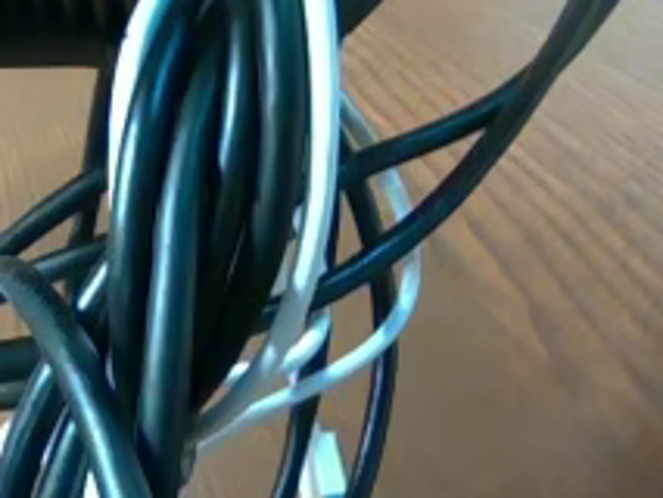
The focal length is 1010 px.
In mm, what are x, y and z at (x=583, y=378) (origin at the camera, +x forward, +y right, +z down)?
(374, 86, 46)

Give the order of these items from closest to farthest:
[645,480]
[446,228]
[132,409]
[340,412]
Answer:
[132,409] < [645,480] < [340,412] < [446,228]

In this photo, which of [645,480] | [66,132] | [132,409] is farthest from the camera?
[66,132]

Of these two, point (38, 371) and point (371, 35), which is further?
point (371, 35)

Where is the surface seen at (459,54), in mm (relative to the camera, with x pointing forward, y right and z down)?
(579, 66, -106)

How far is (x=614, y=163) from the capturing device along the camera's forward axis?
472 mm

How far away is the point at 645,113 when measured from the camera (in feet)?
1.64

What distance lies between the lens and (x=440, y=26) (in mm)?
611

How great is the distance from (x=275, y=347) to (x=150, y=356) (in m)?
0.02

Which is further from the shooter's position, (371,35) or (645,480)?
(371,35)

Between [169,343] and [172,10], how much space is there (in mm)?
37

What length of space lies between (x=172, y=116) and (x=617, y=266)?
334 mm

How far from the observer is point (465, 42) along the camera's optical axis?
591mm

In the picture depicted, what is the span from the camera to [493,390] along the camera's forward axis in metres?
0.38

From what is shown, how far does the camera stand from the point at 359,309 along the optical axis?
0.42m

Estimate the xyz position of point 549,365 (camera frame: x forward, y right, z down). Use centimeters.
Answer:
(38.1, 7.6, 4.2)

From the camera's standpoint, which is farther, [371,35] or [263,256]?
[371,35]

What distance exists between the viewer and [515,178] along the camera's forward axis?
1.563 ft

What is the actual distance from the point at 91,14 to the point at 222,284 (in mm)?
51

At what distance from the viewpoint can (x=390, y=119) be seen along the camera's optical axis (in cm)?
53.9

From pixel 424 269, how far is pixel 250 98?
13.11 inches

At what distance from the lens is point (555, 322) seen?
39.8 centimetres
